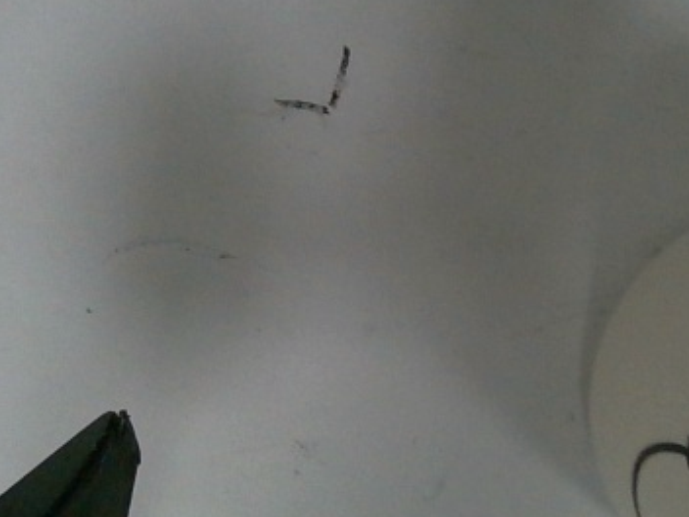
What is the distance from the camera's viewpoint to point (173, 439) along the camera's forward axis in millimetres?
167

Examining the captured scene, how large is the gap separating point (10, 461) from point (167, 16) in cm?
10.0

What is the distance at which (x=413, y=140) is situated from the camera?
17.0 cm

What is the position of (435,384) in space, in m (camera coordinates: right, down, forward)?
(0.020, 0.027, 0.168)

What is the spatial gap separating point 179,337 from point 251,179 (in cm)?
3.7

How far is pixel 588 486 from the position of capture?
0.168 metres

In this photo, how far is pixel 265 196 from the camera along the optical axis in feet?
0.554

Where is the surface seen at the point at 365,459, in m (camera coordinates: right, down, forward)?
(0.004, 0.043, 0.168)

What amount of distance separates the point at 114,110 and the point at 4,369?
0.195 ft

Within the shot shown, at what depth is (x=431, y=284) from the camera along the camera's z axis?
0.169 metres

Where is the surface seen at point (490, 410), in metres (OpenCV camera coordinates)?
(0.032, 0.033, 0.168)

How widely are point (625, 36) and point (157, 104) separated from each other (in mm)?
105

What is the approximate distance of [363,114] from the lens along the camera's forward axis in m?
0.170

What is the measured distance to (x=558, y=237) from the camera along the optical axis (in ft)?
0.557

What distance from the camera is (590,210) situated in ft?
0.558

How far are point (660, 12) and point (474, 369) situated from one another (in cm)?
9.0

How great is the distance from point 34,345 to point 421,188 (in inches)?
3.51

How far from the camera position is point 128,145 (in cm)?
16.9
